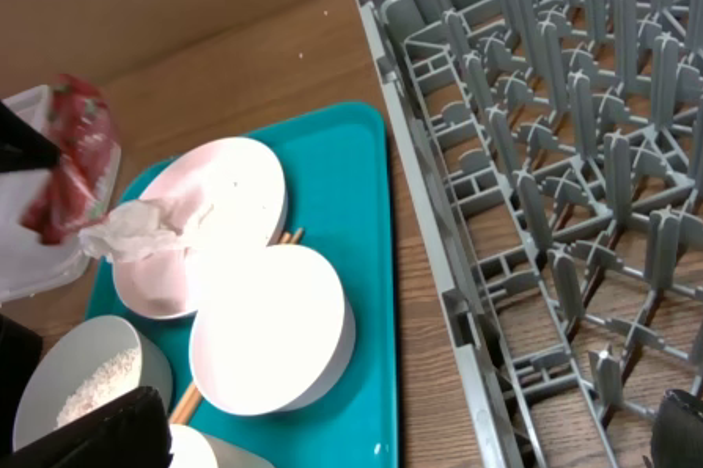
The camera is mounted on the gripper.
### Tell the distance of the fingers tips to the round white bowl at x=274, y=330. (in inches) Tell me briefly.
12.0 in from the fingertips.

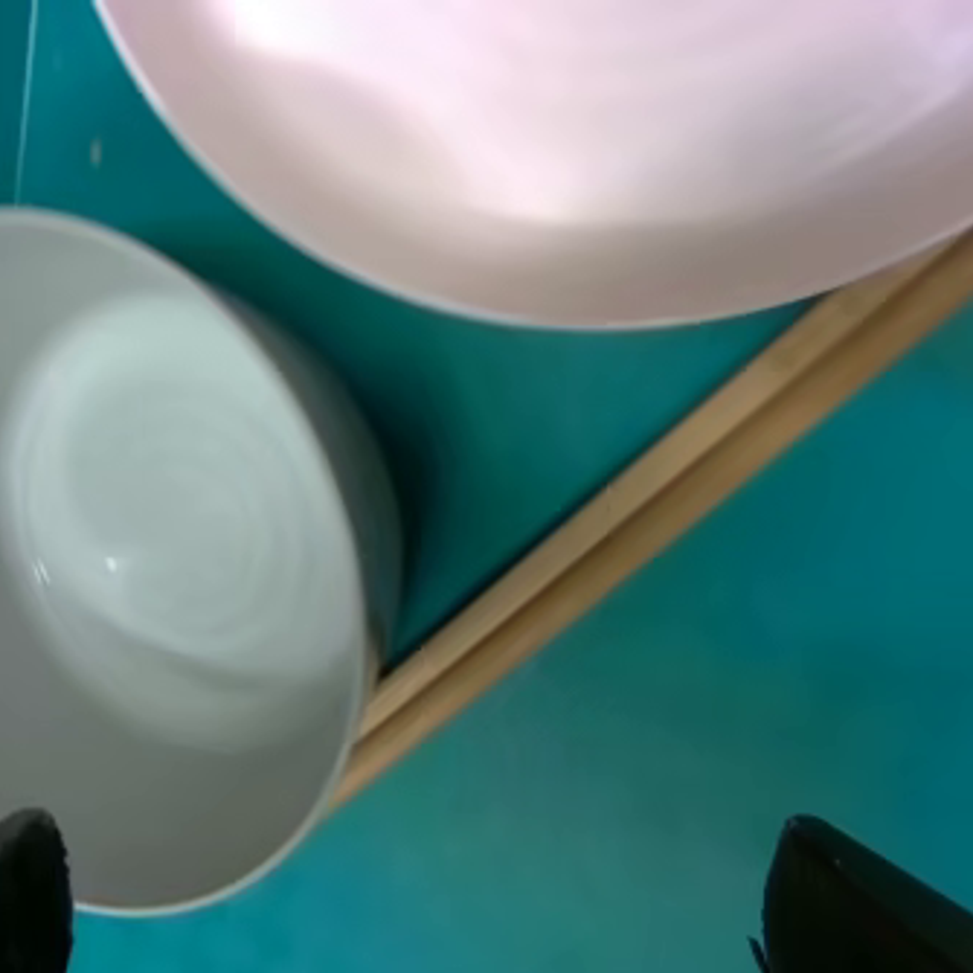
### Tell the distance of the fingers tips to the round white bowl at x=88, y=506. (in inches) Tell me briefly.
5.1 in from the fingertips.

